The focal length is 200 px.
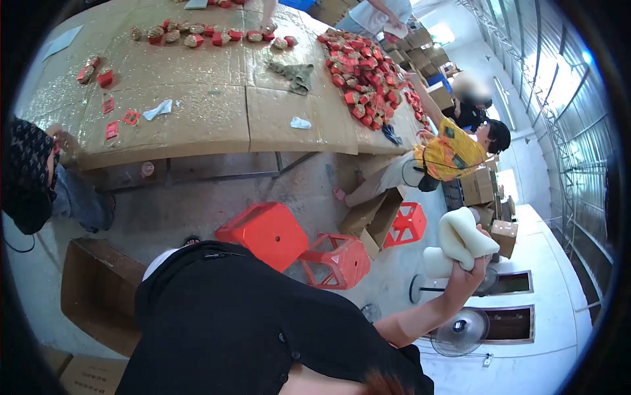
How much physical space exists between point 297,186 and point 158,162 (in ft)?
3.462

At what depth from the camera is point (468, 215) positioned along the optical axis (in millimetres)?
238

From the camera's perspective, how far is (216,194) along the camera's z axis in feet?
4.170

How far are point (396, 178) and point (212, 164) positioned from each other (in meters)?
1.247

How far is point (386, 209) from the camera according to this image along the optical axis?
199.3cm

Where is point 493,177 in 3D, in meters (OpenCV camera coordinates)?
(3.632, -0.468, 2.774)

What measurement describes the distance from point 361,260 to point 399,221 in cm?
109.6

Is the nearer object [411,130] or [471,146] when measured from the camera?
[471,146]

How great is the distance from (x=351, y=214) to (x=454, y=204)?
114.43 inches

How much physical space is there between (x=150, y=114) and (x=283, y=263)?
0.919 meters

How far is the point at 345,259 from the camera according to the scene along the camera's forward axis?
1175 millimetres

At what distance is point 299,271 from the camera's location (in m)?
1.413

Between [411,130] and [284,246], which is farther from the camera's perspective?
[411,130]

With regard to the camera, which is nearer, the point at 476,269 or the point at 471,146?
the point at 476,269

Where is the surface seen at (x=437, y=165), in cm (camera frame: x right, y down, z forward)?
(78.4, -22.1, 106.7)

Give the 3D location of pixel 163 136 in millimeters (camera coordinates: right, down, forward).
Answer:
(-482, -210, 511)

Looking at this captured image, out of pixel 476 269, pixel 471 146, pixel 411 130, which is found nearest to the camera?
pixel 476 269

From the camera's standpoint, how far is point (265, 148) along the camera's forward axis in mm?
731

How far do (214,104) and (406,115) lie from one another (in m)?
1.631

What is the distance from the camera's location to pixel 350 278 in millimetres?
1170

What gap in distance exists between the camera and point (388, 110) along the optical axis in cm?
112.4

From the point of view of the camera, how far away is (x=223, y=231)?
120.5 cm

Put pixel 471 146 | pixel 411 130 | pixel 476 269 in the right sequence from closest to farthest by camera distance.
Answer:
pixel 476 269
pixel 471 146
pixel 411 130
